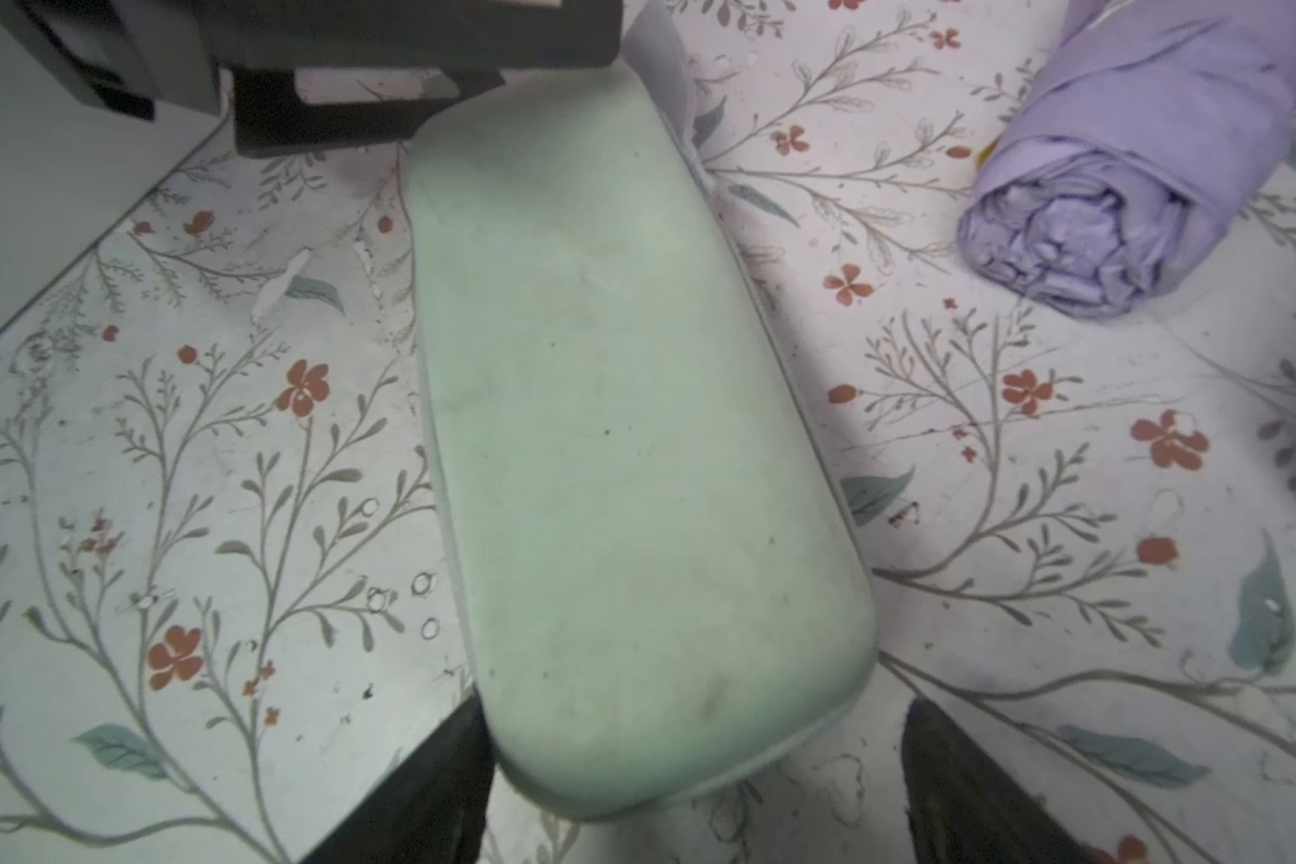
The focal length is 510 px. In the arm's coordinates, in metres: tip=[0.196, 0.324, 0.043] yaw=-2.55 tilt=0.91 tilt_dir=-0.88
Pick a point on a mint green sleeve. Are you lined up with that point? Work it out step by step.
Mint green sleeve: pixel (632, 439)
Going straight down, the gripper lands at: (702, 732)
Error right in the picture ≈ -0.013 m
Error up in the picture ≈ 0.049 m
Picture right, in the arm's axes = (cos(yaw), sin(yaw)) = (cos(-2.55), sin(-2.55)) = (-0.830, -0.558)
Picture up, in the arm's axes = (-sin(yaw), cos(yaw)) = (0.558, -0.830)
Move = error right * picture right + error up * picture up = -0.013 * (-0.830, -0.558) + 0.049 * (0.558, -0.830) = (0.038, -0.033) m
New position = tip + move = (0.196, 0.324) + (0.038, -0.033) = (0.234, 0.291) m
Distance to move = sqrt(0.038^2 + (-0.033)^2) = 0.050 m
Lined up (within 0.02 m)? 0.050 >= 0.02, so no
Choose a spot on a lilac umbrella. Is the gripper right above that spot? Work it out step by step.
Lilac umbrella: pixel (1142, 155)
Going straight down, the gripper lands at: (702, 732)
Error right in the picture ≈ 0.102 m
Error up in the picture ≈ 0.110 m
Picture right, in the arm's axes = (cos(yaw), sin(yaw)) = (cos(-2.55), sin(-2.55)) = (-0.830, -0.558)
Picture up, in the arm's axes = (-sin(yaw), cos(yaw)) = (0.558, -0.830)
Move = error right * picture right + error up * picture up = 0.102 * (-0.830, -0.558) + 0.110 * (0.558, -0.830) = (-0.023, -0.148) m
New position = tip + move = (0.196, 0.324) + (-0.023, -0.148) = (0.173, 0.176) m
Distance to move = sqrt((-0.023)^2 + (-0.148)^2) = 0.150 m
Lined up (within 0.02 m)? 0.150 >= 0.02, so no
